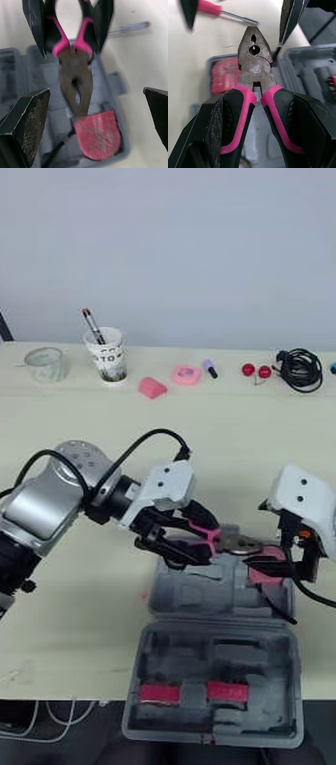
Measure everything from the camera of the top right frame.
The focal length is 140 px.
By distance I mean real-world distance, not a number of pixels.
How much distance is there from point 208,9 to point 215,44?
0.10 m

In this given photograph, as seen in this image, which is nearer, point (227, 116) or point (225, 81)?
point (227, 116)

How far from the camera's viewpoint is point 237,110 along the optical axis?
75 mm

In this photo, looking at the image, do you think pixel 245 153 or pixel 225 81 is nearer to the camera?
pixel 245 153

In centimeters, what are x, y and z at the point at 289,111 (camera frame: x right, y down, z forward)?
(2.0, 1.4, 7.4)

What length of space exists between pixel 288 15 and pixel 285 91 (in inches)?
2.30

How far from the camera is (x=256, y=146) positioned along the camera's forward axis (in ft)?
0.54

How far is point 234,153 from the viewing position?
0.07 meters

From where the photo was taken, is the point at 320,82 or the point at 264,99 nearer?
the point at 264,99

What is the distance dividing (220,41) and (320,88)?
0.609 ft

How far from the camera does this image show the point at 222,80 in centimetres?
19.7

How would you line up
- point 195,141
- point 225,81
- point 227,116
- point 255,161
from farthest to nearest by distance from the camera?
point 225,81 → point 255,161 → point 227,116 → point 195,141

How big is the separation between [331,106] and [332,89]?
0.99 inches

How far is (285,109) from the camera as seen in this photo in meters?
0.07

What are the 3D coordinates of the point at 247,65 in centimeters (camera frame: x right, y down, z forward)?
(-0.3, -1.3, 9.7)

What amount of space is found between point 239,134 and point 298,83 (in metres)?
0.16

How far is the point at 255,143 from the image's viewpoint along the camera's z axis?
16.5cm

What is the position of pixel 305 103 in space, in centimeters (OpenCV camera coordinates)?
(2.6, 0.9, 6.7)

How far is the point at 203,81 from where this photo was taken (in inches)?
8.16

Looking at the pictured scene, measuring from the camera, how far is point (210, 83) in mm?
197

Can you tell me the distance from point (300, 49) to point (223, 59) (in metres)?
0.13

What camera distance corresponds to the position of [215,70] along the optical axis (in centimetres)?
20.4

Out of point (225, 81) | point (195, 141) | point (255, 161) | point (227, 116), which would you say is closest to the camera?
point (195, 141)
